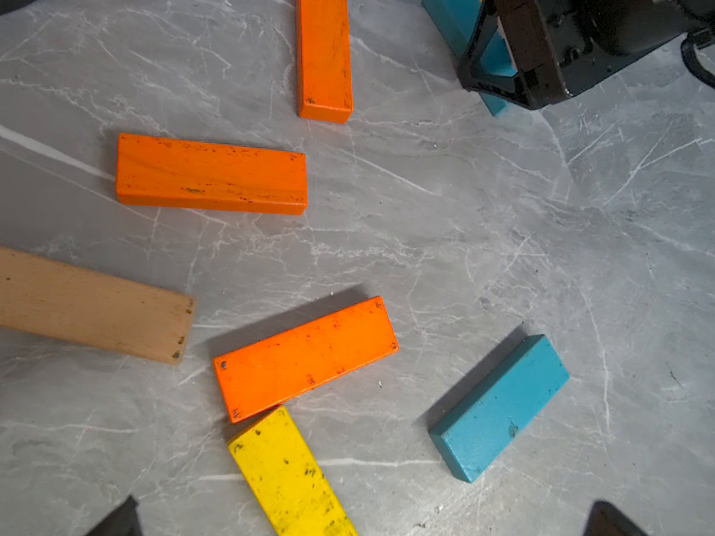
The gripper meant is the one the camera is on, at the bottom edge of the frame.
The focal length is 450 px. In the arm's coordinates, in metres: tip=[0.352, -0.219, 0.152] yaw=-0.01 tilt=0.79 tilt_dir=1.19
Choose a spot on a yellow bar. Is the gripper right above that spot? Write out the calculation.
Yellow bar: pixel (271, 451)
Going straight down, the gripper lands at: (275, 459)
Error right in the picture ≈ -0.002 m
Error up in the picture ≈ 0.003 m
Picture right, in the arm's axes = (cos(yaw), sin(yaw)) = (cos(-0.01), sin(-0.01)) = (1.000, -0.010)
Picture up, in the arm's axes = (-sin(yaw), cos(yaw)) = (0.010, 1.000)
Move = error right × picture right + error up × picture up = -0.002 × (1.000, -0.010) + 0.003 × (0.010, 1.000) = (-0.002, 0.003) m
Target = tip + move = (0.352, -0.219) + (-0.002, 0.003) = (0.350, -0.216) m
Length of the move = √((-0.002)² + 0.003²) = 0.004 m
Lined up (within 0.02 m)? 0.004 < 0.02, so yes
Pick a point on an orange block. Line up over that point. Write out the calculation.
Orange block: pixel (172, 173)
Going straight down, the gripper lands at: (275, 459)
Error right in the picture ≈ -0.055 m
Error up in the picture ≈ 0.121 m
Picture right, in the arm's axes = (cos(yaw), sin(yaw)) = (cos(-0.01), sin(-0.01)) = (1.000, -0.010)
Picture up, in the arm's axes = (-sin(yaw), cos(yaw)) = (0.010, 1.000)
Move = error right × picture right + error up × picture up = -0.055 × (1.000, -0.010) + 0.121 × (0.010, 1.000) = (-0.054, 0.122) m
Target = tip + move = (0.352, -0.219) + (-0.054, 0.122) = (0.298, -0.097) m
Length of the move = √((-0.054)² + 0.122²) = 0.133 m
Lined up before the move (within 0.02 m)? 0.133 ≥ 0.02, so no
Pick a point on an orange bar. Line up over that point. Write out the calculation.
Orange bar: pixel (302, 358)
Going straight down, the gripper lands at: (275, 459)
Error right in the picture ≈ 0.011 m
Error up in the picture ≈ 0.042 m
Picture right, in the arm's axes = (cos(yaw), sin(yaw)) = (cos(-0.01), sin(-0.01)) = (1.000, -0.010)
Picture up, in the arm's axes = (-sin(yaw), cos(yaw)) = (0.010, 1.000)
Move = error right × picture right + error up × picture up = 0.011 × (1.000, -0.010) + 0.042 × (0.010, 1.000) = (0.011, 0.042) m
Target = tip + move = (0.352, -0.219) + (0.011, 0.042) = (0.363, -0.177) m
Length of the move = √(0.011² + 0.042²) = 0.043 m
Lined up before the move (within 0.02 m)? 0.043 ≥ 0.02, so no
